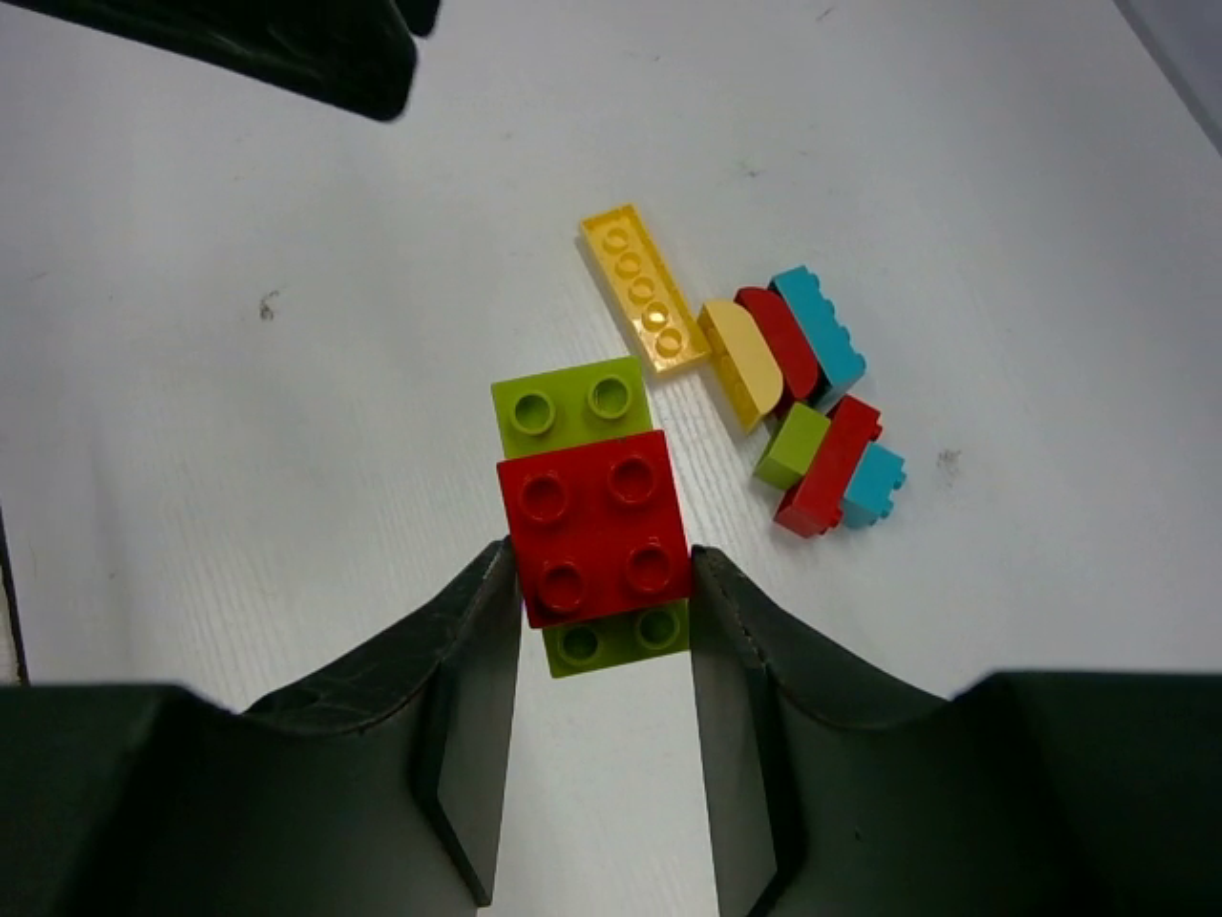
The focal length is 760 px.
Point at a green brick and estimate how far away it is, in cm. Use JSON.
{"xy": [592, 402], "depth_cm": 14.9}
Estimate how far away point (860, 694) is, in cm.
7.4
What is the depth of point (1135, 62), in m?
0.468
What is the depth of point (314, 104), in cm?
41.7
